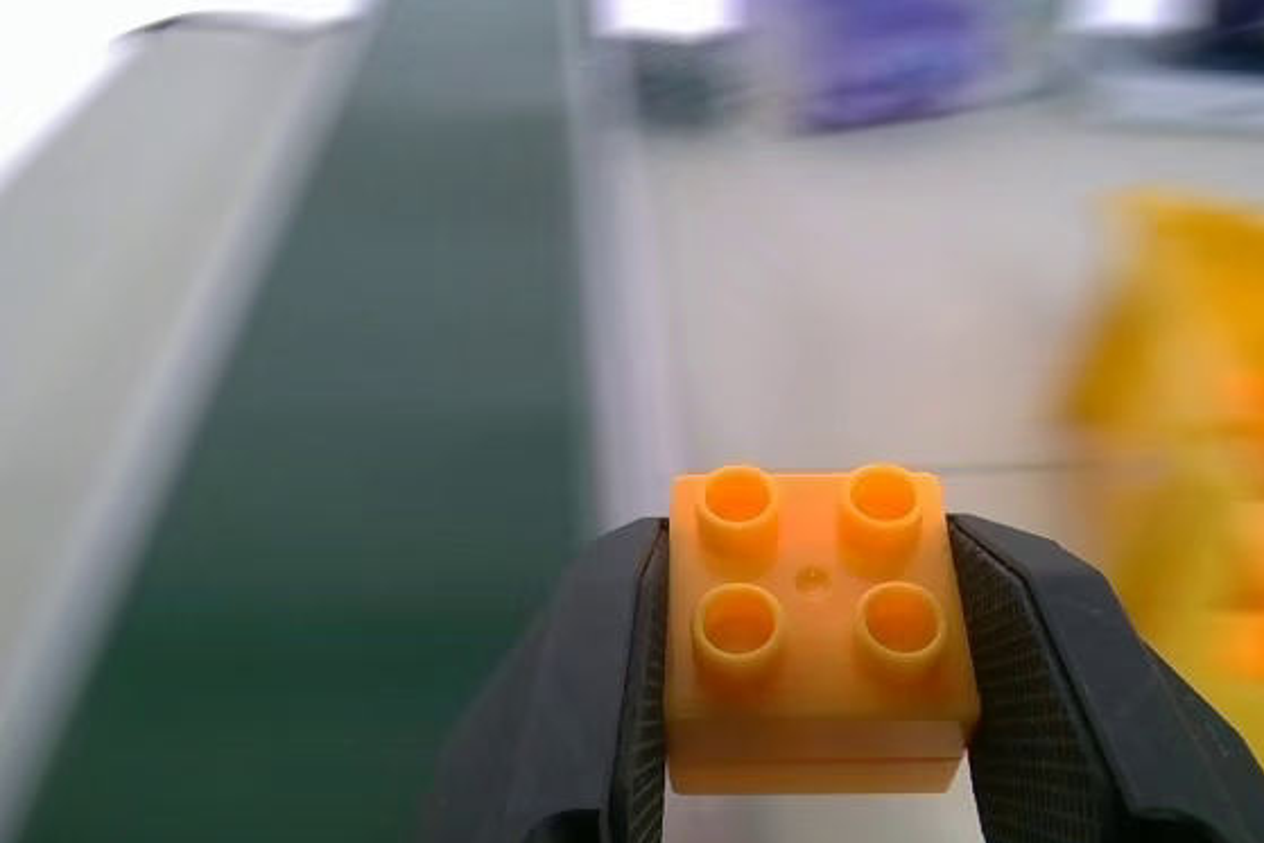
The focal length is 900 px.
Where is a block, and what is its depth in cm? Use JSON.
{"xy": [821, 633], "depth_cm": 9.2}
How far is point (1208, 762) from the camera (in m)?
0.06
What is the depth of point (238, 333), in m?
0.18
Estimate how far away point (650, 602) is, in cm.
8.3
